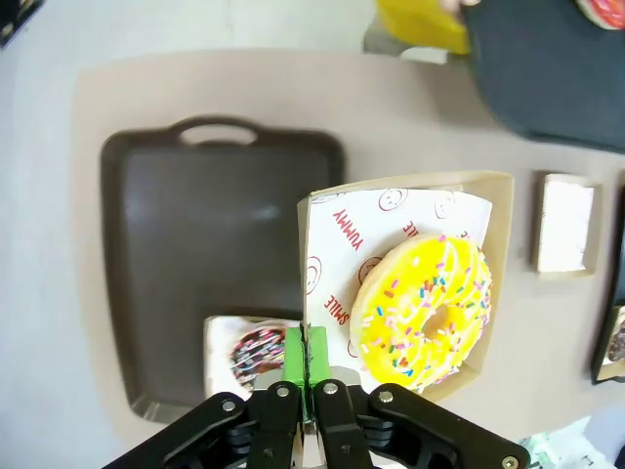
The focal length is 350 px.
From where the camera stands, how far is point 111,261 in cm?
38.4

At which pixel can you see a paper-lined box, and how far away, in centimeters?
(405, 195), 15.3 centimeters

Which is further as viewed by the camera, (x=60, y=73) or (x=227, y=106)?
(x=60, y=73)

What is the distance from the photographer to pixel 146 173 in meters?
0.385

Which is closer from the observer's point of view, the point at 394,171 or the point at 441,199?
the point at 441,199

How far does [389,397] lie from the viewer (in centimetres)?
9.7

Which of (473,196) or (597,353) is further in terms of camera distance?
(597,353)

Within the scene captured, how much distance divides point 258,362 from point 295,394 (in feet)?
1.004

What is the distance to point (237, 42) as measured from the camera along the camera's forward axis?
3.720 ft

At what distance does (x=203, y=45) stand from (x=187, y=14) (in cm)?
16.1

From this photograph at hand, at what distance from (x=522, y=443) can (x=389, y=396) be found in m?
0.900

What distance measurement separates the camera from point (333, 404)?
0.309 feet

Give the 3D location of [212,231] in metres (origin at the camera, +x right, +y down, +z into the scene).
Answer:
(-0.115, -0.009, 0.400)

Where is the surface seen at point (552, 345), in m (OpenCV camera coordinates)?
(0.390, 0.172, 0.461)

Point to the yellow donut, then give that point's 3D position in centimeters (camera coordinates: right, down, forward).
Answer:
(425, 313), at (5.6, 3.6, 16.5)

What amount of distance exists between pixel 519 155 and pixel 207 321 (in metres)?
0.458

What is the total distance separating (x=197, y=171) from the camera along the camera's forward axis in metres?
0.388

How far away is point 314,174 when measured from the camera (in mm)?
396

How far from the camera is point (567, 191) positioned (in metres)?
0.417
